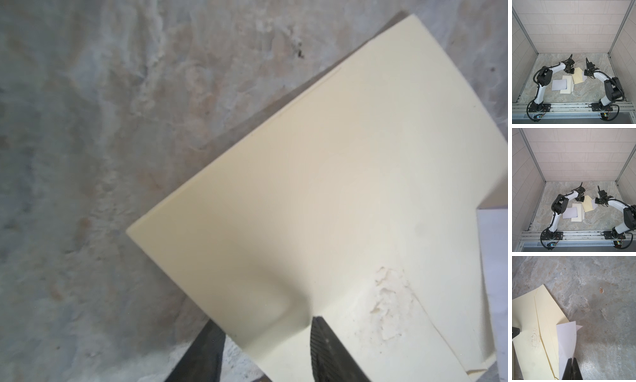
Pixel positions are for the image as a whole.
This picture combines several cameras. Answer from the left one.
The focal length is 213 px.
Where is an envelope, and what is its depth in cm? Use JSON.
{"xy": [335, 198], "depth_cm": 9.4}
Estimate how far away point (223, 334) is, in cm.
8.8
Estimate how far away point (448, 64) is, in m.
0.09
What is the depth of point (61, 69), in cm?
6.6
